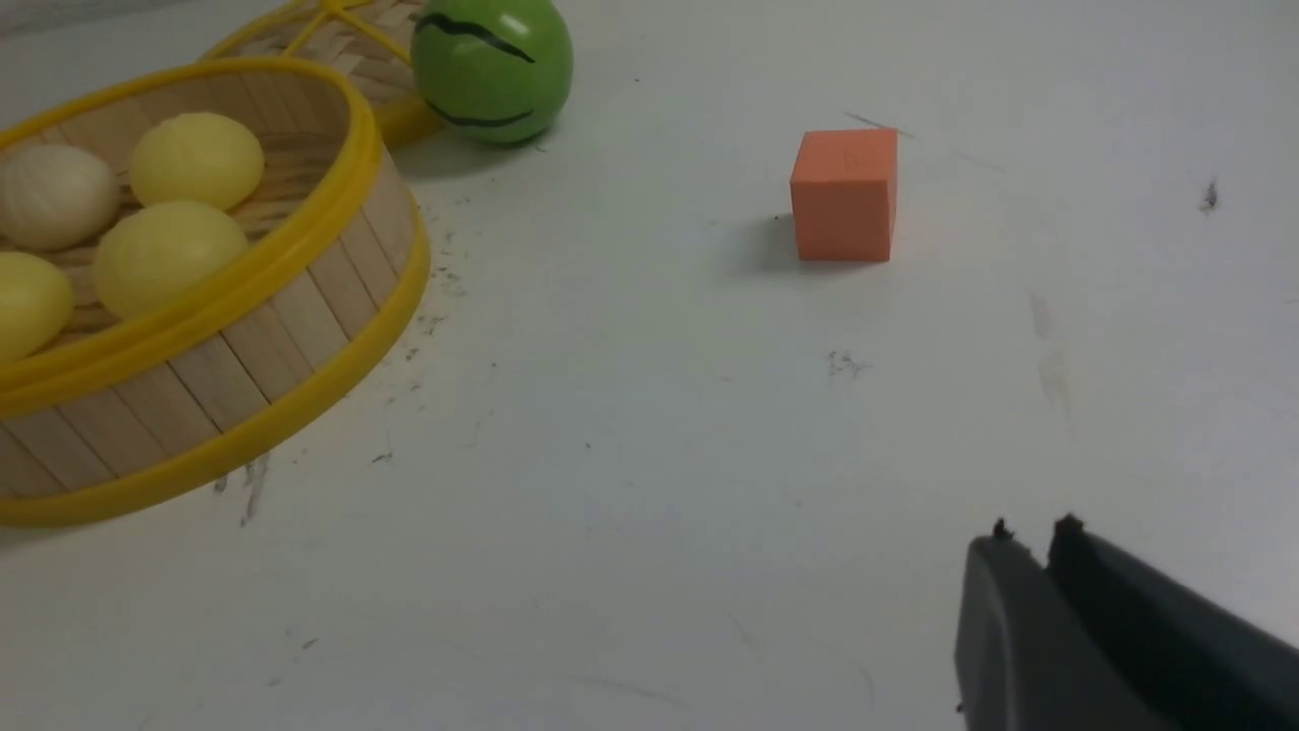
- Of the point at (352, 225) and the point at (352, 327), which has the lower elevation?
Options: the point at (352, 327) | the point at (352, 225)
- the point at (352, 327)
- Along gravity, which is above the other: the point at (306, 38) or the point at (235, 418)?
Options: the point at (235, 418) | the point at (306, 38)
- the point at (306, 38)
